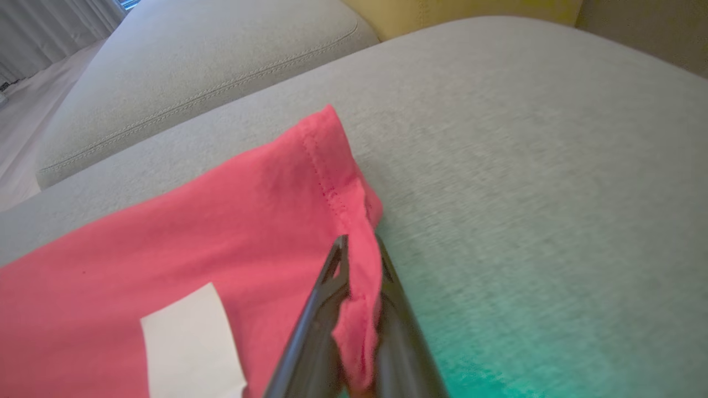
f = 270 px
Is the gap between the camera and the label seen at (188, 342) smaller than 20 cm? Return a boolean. true
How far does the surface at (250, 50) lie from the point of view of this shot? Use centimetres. 36.3 cm
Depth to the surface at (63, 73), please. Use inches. 80.9 in
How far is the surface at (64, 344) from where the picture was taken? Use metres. 0.103 m
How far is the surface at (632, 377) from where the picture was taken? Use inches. 2.9 in
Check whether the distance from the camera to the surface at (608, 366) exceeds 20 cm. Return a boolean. false
